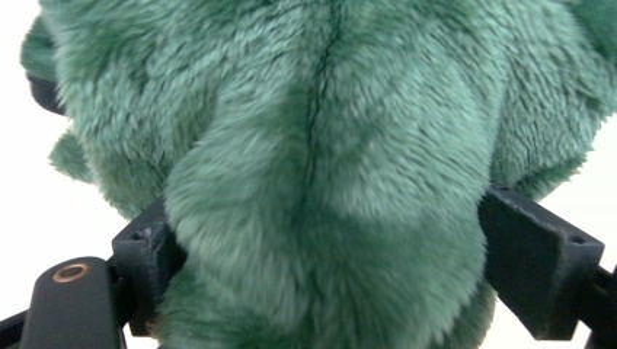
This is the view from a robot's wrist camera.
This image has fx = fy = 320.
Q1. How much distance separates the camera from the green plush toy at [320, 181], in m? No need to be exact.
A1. Depth: 0.07 meters.

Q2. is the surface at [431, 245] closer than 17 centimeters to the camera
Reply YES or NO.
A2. YES

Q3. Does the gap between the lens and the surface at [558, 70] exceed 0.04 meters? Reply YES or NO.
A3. YES

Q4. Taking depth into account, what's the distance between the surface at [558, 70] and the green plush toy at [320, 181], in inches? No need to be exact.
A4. Looks like 3 inches.

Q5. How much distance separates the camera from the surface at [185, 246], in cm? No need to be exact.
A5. It's 7 centimeters away.

